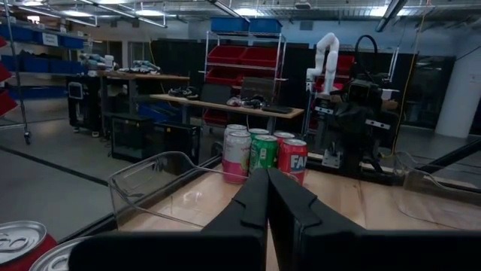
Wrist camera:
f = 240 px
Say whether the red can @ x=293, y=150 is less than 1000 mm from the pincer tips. Yes
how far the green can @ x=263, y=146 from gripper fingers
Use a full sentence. The gap from the gripper tips to the green can @ x=263, y=146 is around 440 mm.
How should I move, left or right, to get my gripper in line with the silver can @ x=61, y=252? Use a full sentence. With respect to the fingers, the silver can @ x=61, y=252 is located on the left.
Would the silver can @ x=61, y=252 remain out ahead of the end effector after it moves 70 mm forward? No
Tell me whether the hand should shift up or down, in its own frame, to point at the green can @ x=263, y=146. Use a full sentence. In the end effector's frame, pointing straight at the green can @ x=263, y=146 requires the gripper to move down.
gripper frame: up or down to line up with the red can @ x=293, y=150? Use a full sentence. In the end effector's frame, the vertical direction toward the red can @ x=293, y=150 is down.
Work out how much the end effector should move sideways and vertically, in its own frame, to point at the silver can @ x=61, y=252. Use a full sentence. Aligning the claw with the silver can @ x=61, y=252 in the gripper's own frame takes 139 mm to the left and 79 mm down.
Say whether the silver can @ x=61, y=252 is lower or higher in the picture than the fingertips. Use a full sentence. The silver can @ x=61, y=252 is lower in the picture.
